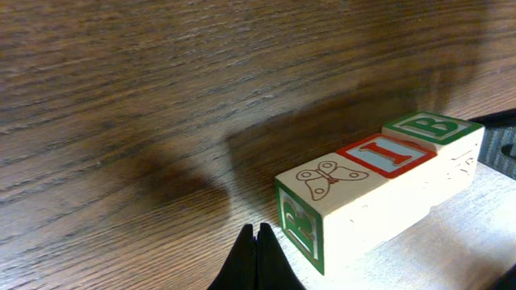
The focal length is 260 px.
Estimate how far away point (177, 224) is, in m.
0.09
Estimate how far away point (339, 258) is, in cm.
9.2
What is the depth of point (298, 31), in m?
0.09
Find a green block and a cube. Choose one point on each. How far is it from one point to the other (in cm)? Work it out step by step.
Green block: at (300, 217), depth ≈ 9.5 cm
Cube: at (448, 135), depth ≈ 11.0 cm
Difference in the image plane ≈ 7.2 cm
Depth difference = 11.0 - 9.5 = 1.5 cm
Distance = √(difference in the image plane² + depth difference²) = √(7.2² + 1.5²) = 7.4 cm
